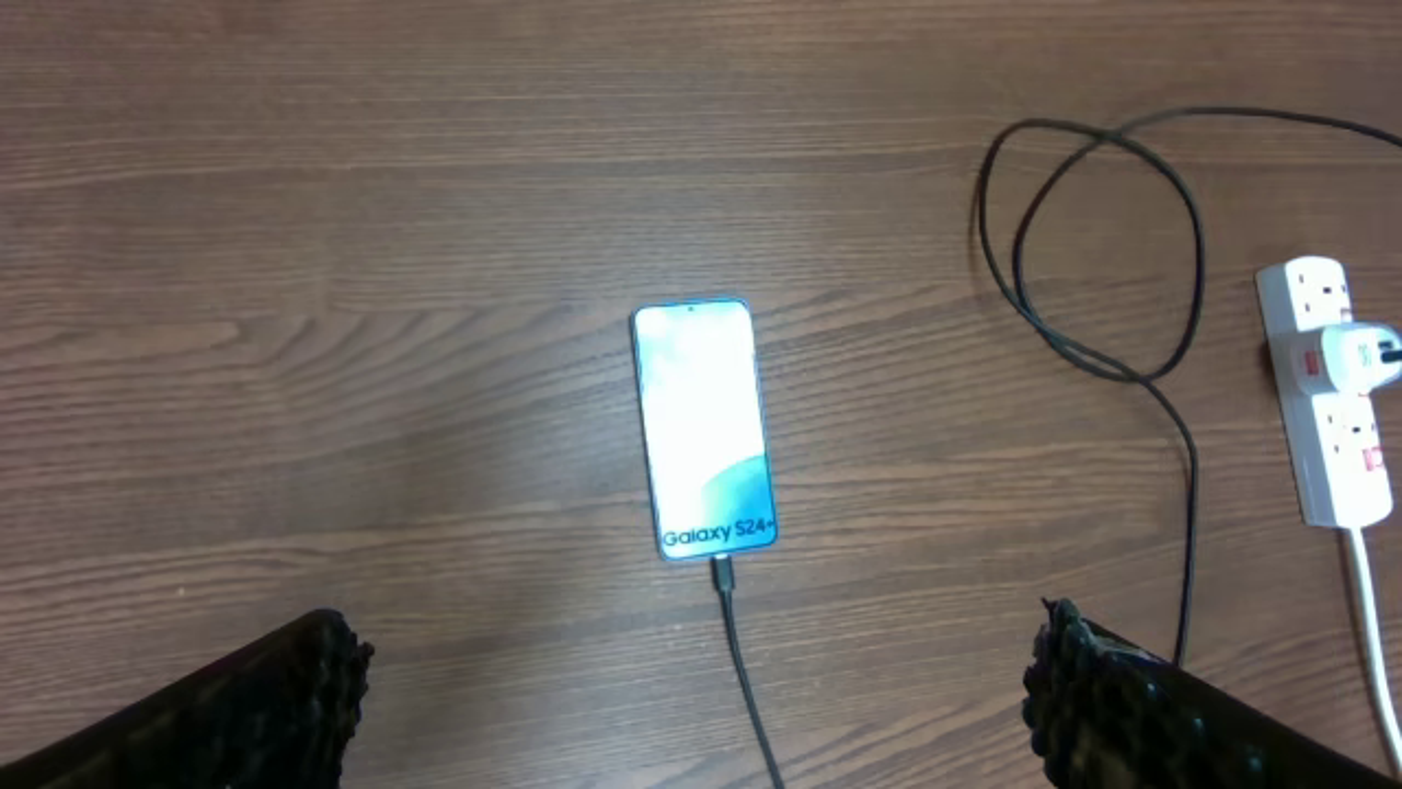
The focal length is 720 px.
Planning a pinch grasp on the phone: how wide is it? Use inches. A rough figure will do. 3 inches
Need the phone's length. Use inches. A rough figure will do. 6 inches
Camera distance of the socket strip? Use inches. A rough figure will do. 21 inches
